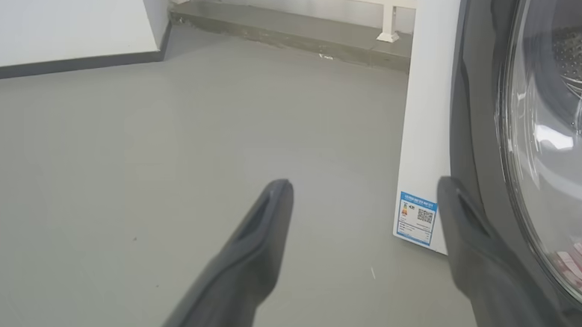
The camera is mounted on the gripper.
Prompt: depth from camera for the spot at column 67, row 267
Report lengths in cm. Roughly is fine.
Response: 76 centimeters

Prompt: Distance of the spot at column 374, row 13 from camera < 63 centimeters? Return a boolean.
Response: false

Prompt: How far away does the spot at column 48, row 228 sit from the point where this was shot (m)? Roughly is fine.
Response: 0.86 meters

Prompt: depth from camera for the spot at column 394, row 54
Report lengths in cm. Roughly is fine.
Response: 118 centimeters

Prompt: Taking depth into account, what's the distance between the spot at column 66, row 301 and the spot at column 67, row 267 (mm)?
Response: 75 millimeters

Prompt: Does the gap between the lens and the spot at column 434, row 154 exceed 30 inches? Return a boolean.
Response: false

